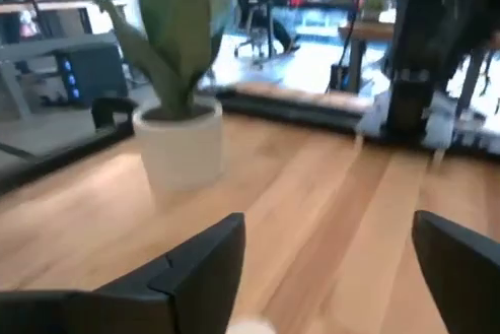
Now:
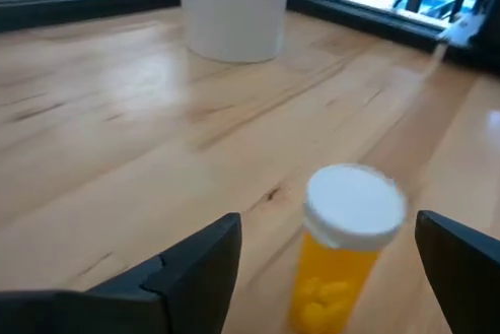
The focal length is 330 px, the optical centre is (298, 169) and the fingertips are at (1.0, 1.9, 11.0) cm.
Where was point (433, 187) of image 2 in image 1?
[345, 279]
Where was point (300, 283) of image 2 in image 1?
out of view
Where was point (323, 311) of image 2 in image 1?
out of view
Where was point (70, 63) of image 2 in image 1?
[52, 219]
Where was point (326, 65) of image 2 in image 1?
[265, 173]
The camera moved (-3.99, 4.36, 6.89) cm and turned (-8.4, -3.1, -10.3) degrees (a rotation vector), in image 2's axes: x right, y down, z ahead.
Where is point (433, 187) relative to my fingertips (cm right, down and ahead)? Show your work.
Match in image 1: (345, 279)
Lens distortion: small
With the camera's turn undone = (345, 279) rotated by (8.4, 3.1, 10.3) degrees = (346, 236)
Shift in x = 346 - 433 = -87 px
Pixels from centre = 346 - 298 = 48 px
Depth = (focal length * move right - pixels from centre * move ahead) / shift = (330 * (-3.99) - 48 * 6.89) / (-87) = (-1316.7 - 330.72) / (-87) = -1647.42 / (-87) = 18.9 cm
Right of the camera = (x - centre x) * depth / focal length = (433 - 298) * 18.9 / 330 = 7.7 cm
Down from the camera = (y - centre y) * depth / focal length = (187 - 169) * 18.9 / 330 = 1.0 cm
Offset = (right, down, depth) - fingertips = (7.7, 1.0, 18.9) - (1.0, 1.9, 11.0) = (6.7, -0.9, 7.9) cm
Would the fingertips close on that exact spot? no
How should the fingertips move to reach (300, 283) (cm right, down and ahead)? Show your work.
Match in image 1: out of view, so can't triangulate
Depth by eye ~ 10.5 cm
Right of the camera = (x - centre x) * depth / focal length = (300 - 298) * 10.5 / 330 = 0.1 cm
Down from the camera = (y - centre y) * depth / focal length = (283 - 169) * 10.5 / 330 = 3.6 cm
Offset = (right, down, depth) - fingertips = (0.1, 3.6, 10.5) - (1.0, 1.9, 11.0) = (-0.9, 1.7, -0.5) cm
Would the fingertips close on that exact spot? maybe
